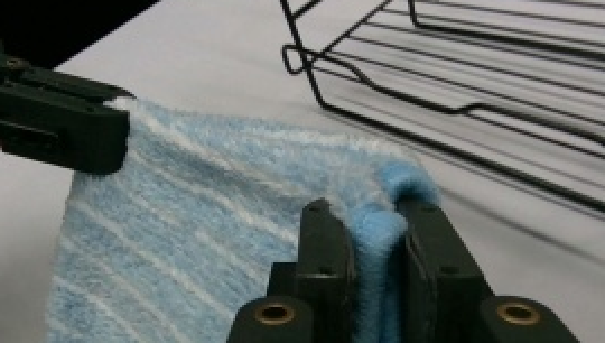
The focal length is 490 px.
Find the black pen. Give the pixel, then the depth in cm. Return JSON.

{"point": null, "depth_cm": null}

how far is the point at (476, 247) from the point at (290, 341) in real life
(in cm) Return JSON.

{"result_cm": 17.6}

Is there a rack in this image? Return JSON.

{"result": true}

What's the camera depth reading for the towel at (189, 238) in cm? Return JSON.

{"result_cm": 16.1}

